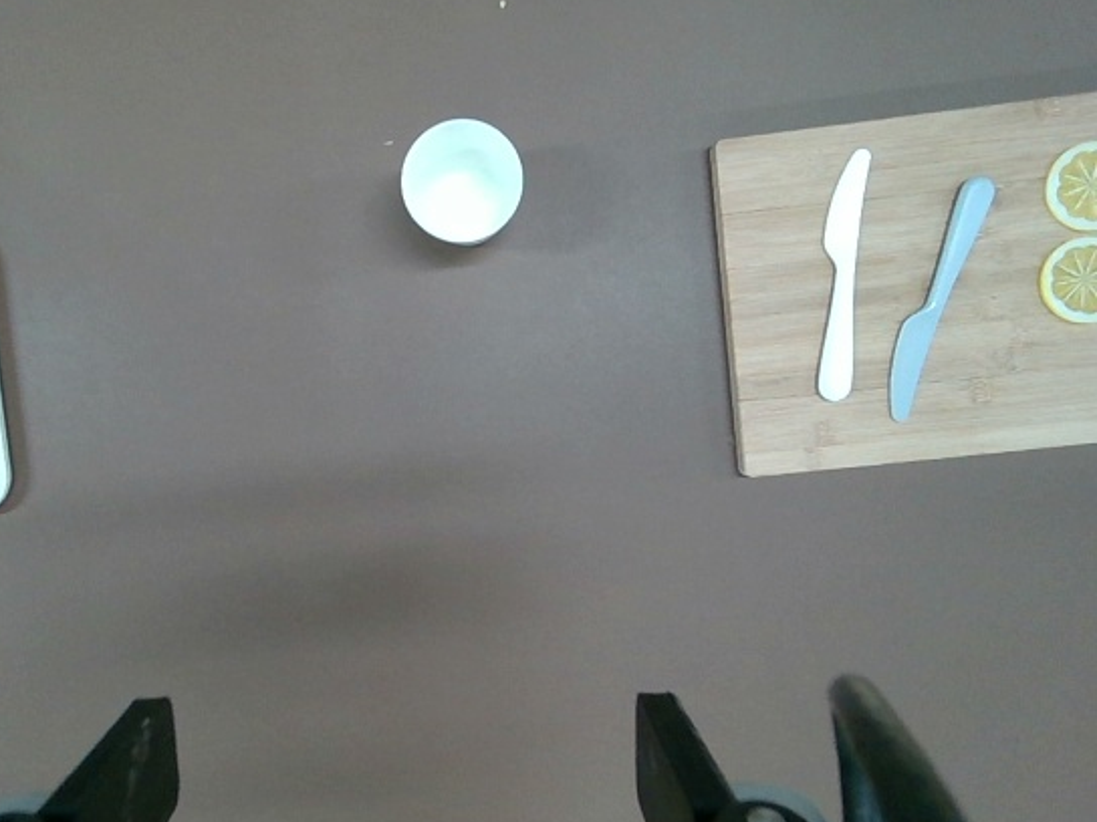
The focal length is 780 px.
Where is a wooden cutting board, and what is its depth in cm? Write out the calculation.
Location: (896, 321)
Endpoints: (899, 118), (934, 459)
Size in the image = √((934 - 899)² + (459 - 118)²) = 343 px
Actual size ≈ 23.9 cm
Distance from the camera = focal length · actual size / size in the image = 780 · 23.9 / 343 = 54.3 cm
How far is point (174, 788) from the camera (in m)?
0.15
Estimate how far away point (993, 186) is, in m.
0.53
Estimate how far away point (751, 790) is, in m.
0.58
